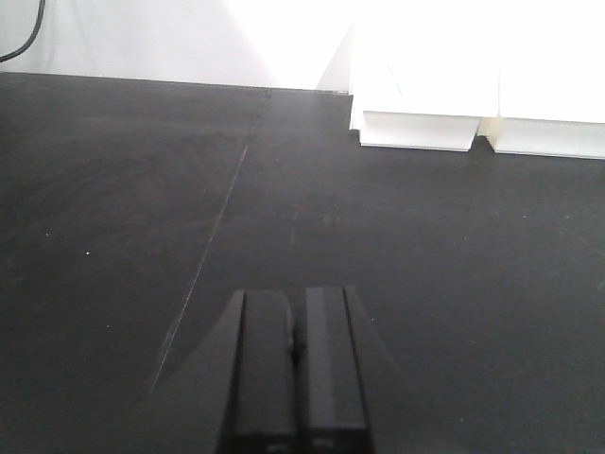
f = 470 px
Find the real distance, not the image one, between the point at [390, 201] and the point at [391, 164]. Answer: ~8.3cm
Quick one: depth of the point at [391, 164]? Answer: ~53.0cm
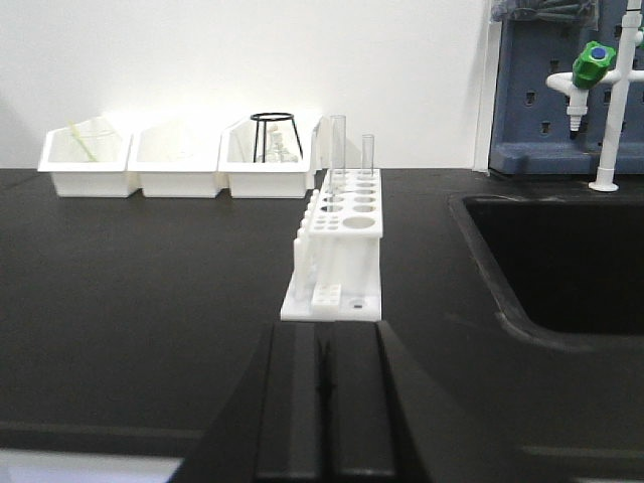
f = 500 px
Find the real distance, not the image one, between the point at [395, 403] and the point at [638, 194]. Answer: ~90.7cm
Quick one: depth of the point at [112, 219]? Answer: ~78.1cm
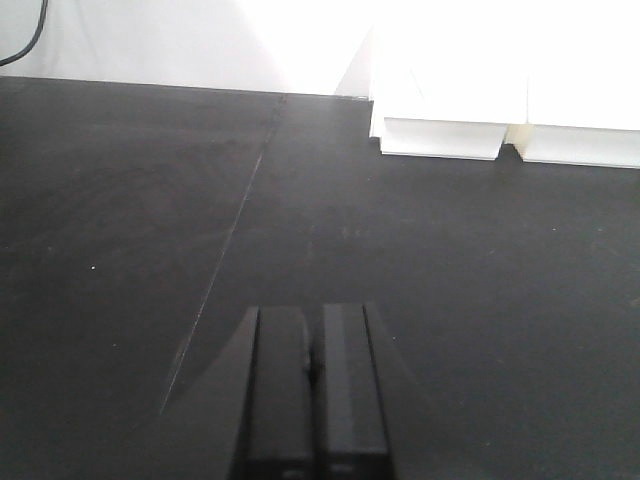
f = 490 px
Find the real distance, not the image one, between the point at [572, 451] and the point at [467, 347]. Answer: ~8.1cm
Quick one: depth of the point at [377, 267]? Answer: ~39.2cm
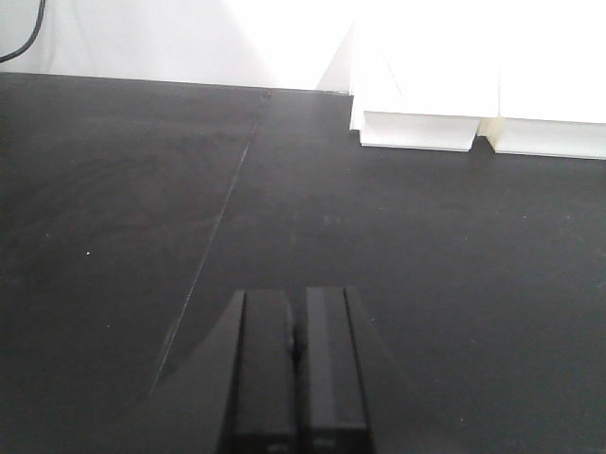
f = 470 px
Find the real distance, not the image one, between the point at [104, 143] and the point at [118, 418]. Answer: ~37.9cm
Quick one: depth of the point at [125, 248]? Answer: ~38.9cm
